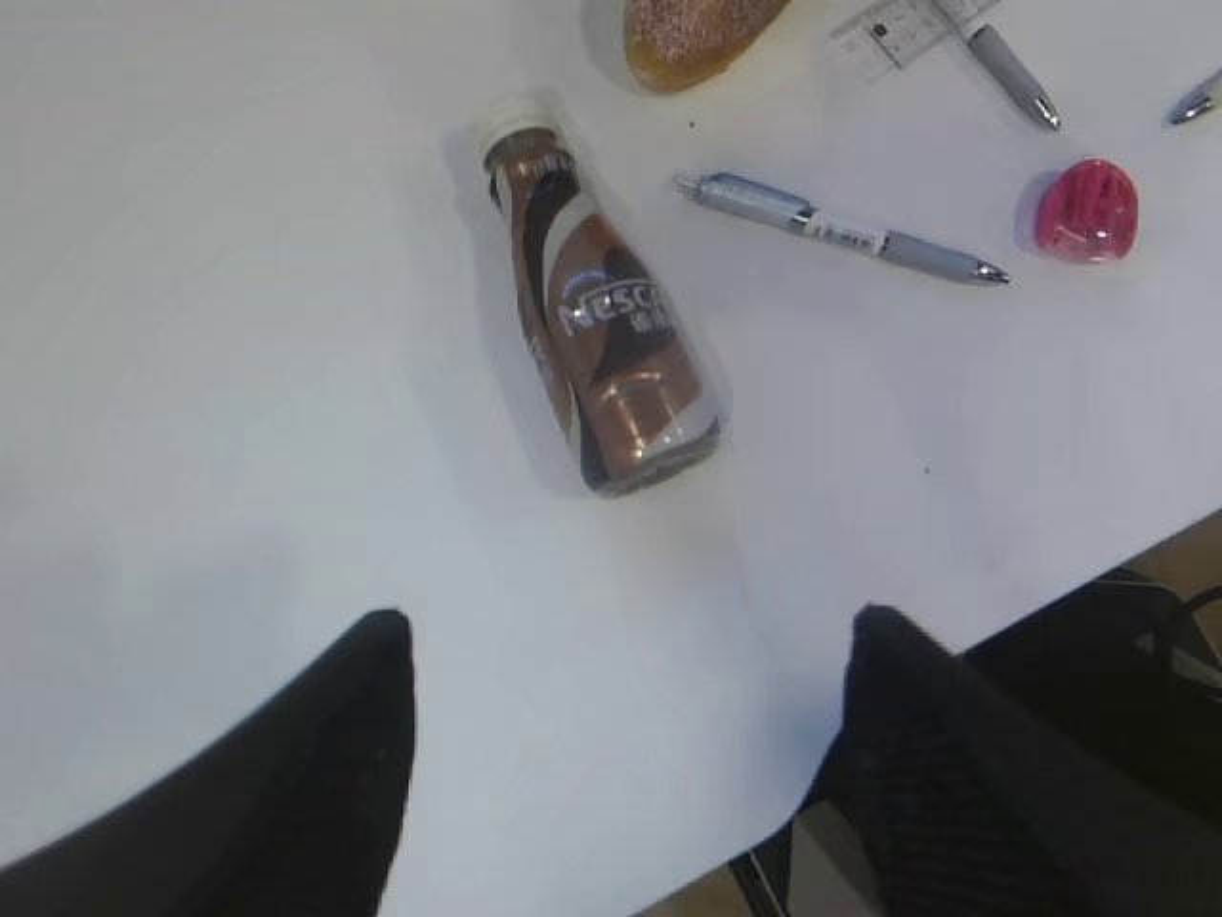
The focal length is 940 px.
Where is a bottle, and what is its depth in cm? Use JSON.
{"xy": [634, 405], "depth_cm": 34.4}
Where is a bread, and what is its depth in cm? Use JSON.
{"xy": [680, 42], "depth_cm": 38.8}
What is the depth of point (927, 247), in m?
0.40
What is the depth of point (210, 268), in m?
0.41
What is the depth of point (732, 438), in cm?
40.0
